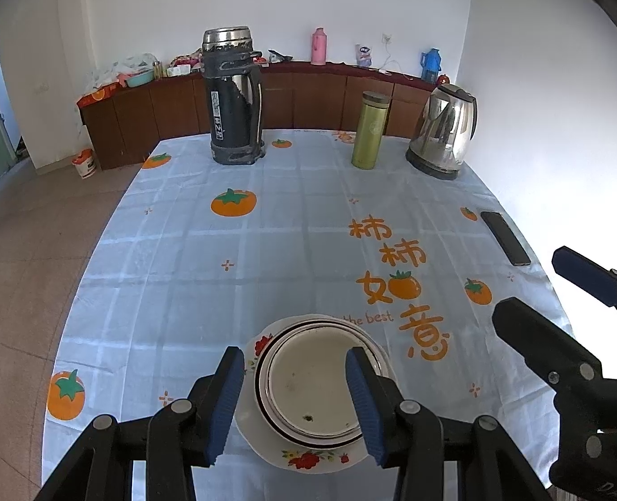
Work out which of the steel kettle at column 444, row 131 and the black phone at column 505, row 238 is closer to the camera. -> the black phone
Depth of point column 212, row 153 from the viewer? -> 62.2 cm
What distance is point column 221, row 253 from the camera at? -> 42.9 cm
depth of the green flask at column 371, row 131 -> 57.5 cm
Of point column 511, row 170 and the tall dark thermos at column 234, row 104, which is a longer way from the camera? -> point column 511, row 170
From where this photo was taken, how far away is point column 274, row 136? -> 74.1 cm
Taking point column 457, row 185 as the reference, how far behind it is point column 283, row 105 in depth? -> 141.8 cm
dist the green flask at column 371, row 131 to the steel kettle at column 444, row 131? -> 21.1 cm
